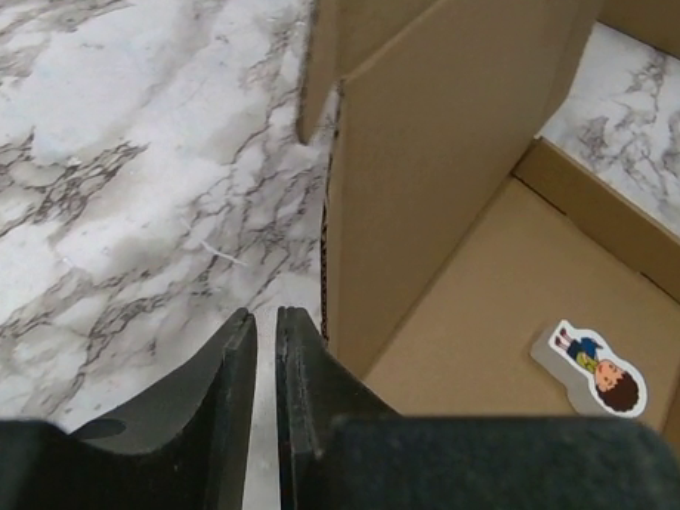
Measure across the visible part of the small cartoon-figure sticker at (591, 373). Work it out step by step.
Actual span ≈ 2.9 cm
Opposite edges: (569, 395), (613, 352)
Span in pixels = √((613 − 569)² + (395 − 352)²) = 62 px
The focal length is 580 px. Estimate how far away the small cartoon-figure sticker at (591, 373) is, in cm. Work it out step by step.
Distance from the camera = focal length × actual span / span in pixels = 580 × 2.9 / 62 = 27.1 cm
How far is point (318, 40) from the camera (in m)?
0.110
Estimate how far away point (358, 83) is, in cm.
12.5
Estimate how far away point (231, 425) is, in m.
0.101
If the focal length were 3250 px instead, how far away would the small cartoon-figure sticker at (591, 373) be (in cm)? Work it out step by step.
Distance from the camera = focal length × actual span / span in pixels = 3250 × 2.9 / 62 = 152.0 cm
